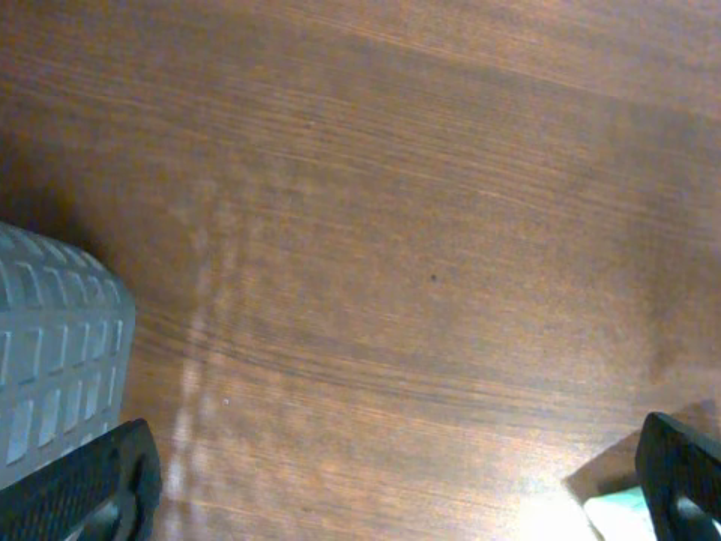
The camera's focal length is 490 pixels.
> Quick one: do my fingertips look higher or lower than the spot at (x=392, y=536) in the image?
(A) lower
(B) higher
(B)
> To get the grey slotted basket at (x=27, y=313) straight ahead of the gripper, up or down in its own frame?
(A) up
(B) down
(B)
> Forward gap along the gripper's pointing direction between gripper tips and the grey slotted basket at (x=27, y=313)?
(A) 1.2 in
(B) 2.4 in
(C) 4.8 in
(C)
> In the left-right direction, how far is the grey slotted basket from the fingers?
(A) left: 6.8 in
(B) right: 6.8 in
(A)
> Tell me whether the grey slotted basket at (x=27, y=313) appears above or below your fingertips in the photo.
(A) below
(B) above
(B)
